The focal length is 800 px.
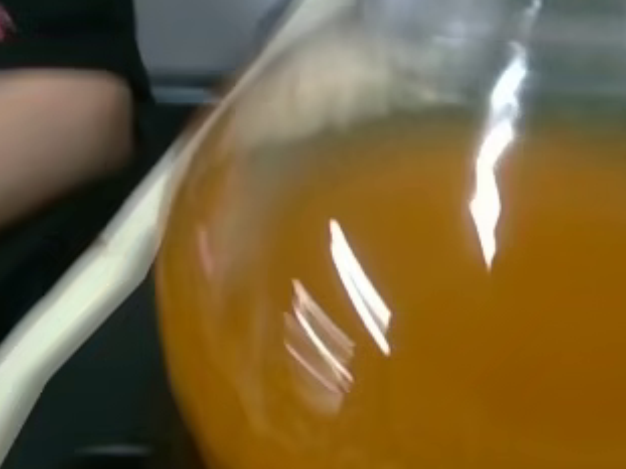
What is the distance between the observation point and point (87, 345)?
7.1 centimetres

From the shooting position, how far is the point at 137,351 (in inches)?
2.71

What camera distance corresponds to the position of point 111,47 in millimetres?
567

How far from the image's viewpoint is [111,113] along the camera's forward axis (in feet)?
1.840

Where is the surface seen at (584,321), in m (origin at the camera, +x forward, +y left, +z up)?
(0.056, -0.019, -0.006)

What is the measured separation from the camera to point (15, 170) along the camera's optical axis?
510 mm

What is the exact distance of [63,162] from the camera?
53.3cm

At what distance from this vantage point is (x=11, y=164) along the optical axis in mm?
510

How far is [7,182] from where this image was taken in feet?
1.667

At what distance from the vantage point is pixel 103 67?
1.833 feet

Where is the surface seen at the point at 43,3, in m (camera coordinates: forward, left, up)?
(0.536, 0.176, 0.153)
